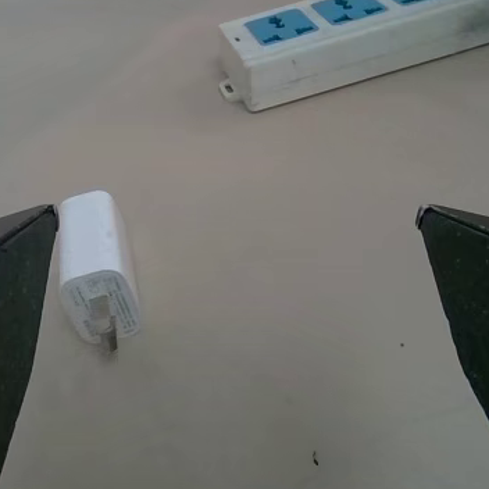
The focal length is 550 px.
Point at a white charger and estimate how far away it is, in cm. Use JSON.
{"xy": [96, 289], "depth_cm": 20.8}
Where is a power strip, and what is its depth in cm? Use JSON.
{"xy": [321, 43], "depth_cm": 30.3}
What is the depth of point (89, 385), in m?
0.207
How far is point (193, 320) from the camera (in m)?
0.221
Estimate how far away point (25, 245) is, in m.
0.085
